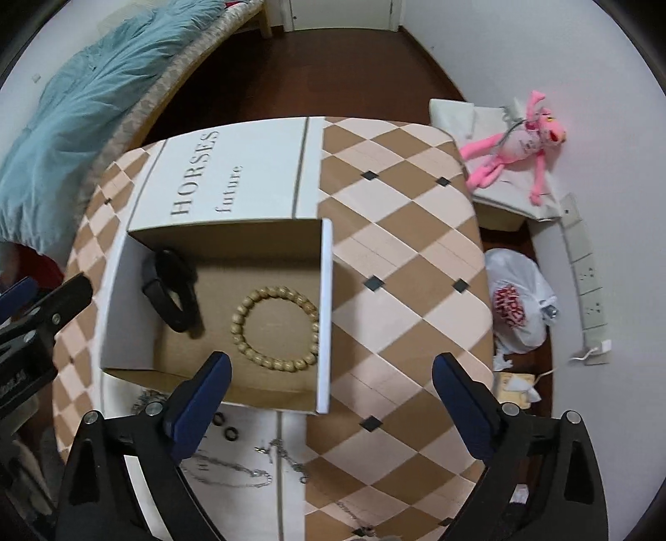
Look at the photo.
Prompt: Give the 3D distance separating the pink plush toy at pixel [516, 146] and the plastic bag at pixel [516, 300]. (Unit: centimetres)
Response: 42.3 centimetres

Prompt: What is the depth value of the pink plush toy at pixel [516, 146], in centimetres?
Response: 49.0 centimetres

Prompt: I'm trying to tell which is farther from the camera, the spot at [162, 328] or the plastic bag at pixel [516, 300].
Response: The plastic bag at pixel [516, 300]

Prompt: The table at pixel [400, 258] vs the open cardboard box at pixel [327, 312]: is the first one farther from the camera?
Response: Yes

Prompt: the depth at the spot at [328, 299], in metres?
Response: 0.147 metres

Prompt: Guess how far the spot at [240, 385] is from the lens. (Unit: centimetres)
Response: 19.7 centimetres

